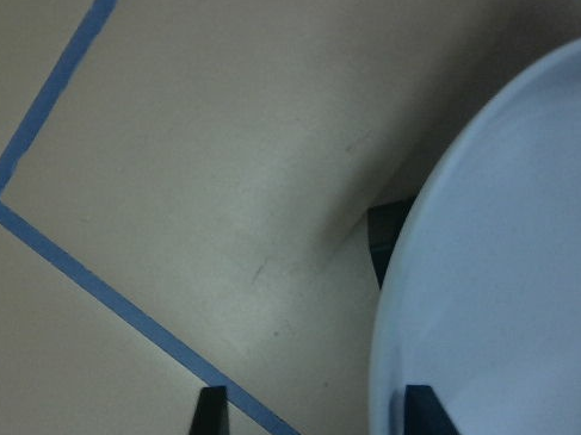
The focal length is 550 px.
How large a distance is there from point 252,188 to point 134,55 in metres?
0.079

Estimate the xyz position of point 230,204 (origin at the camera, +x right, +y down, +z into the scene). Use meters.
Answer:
(-0.027, -0.006, 0.250)

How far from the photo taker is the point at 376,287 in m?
0.249

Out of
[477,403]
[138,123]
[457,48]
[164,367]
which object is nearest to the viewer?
[477,403]

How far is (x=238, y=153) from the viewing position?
0.245 metres

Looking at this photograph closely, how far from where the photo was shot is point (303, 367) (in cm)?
26.0

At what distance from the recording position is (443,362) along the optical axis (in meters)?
0.186

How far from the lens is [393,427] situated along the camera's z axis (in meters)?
0.163

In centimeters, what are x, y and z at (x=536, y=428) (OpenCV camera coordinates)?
(8.9, 7.7, 20.4)

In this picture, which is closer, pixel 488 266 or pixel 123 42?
pixel 488 266

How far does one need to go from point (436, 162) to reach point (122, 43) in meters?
0.146

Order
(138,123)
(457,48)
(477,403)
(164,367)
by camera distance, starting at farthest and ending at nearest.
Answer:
(164,367), (138,123), (457,48), (477,403)

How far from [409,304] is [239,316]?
4.05 inches

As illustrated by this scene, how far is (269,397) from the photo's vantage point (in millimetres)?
265

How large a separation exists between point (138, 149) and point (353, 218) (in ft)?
0.334

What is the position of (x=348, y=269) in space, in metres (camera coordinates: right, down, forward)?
(0.026, 0.024, 0.249)

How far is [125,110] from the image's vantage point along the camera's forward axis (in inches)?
9.73

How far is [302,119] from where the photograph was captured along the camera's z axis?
0.239m

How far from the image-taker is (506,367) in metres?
0.201

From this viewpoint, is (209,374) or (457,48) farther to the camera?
(209,374)

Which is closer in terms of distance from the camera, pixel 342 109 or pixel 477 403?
pixel 477 403

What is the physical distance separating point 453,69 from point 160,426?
0.216 m

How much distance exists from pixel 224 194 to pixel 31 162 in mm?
94
